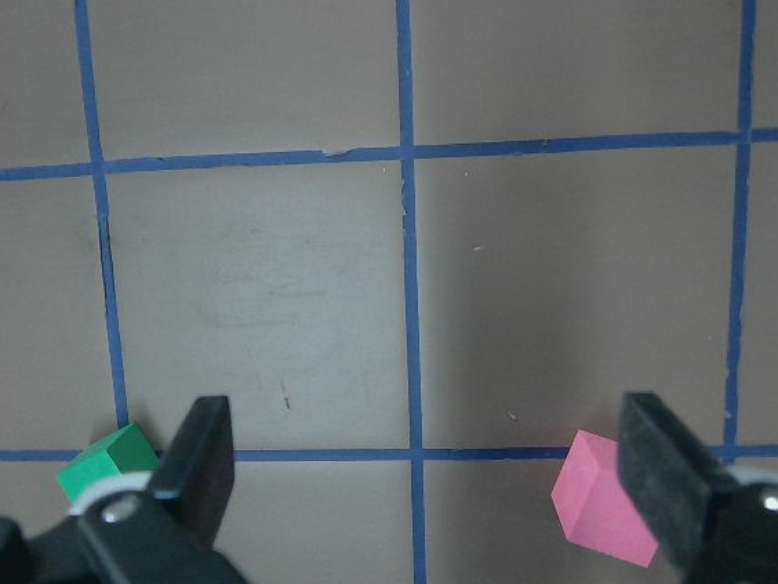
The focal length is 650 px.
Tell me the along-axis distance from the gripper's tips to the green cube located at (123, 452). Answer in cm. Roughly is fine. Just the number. 30
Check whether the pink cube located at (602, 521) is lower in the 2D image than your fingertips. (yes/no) yes
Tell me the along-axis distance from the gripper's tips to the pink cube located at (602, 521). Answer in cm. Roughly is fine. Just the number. 25
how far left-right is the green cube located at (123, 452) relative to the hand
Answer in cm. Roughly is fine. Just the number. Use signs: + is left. 22
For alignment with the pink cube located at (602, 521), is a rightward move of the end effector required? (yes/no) yes
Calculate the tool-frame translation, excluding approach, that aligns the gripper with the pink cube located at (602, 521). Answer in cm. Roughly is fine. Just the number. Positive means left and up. [-14, -20]
